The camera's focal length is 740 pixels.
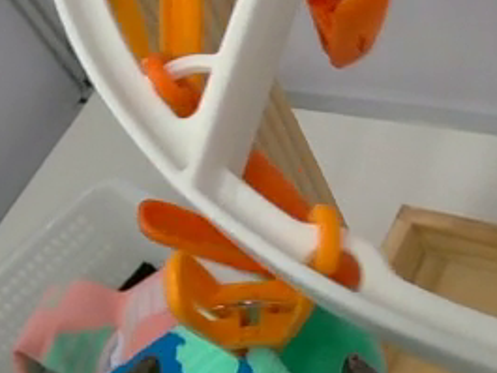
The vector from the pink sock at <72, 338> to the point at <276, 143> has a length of thirty centimetres.
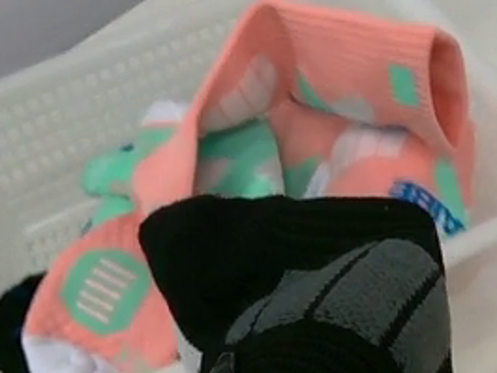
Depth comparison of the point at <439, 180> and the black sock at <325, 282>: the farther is the point at <439, 180>.
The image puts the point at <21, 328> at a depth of forty-one centimetres.
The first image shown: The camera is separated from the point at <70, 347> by fifty-nine centimetres.
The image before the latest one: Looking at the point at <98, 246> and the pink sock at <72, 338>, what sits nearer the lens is the pink sock at <72, 338>.
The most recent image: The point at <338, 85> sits thirty-nine centimetres from the camera.
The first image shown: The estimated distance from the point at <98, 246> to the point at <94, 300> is ten centimetres.
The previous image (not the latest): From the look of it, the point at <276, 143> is thirty-eight centimetres from the camera.
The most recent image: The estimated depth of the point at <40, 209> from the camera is fifty-three centimetres.
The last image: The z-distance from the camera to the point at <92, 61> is fifty centimetres.
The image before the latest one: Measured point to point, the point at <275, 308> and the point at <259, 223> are five centimetres apart.
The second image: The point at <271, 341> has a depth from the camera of thirteen centimetres.
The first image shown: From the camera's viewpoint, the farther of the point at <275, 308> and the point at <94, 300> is the point at <94, 300>.
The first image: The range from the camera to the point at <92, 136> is ninety-one centimetres.
